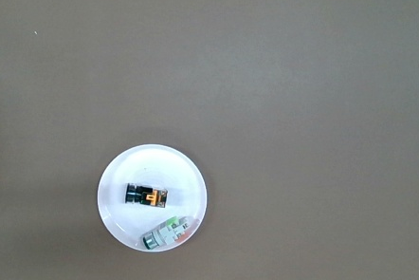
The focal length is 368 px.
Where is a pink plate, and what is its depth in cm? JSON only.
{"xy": [122, 217], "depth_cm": 63.8}
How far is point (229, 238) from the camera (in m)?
0.65
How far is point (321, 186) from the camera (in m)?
0.65
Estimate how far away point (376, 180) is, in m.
0.65
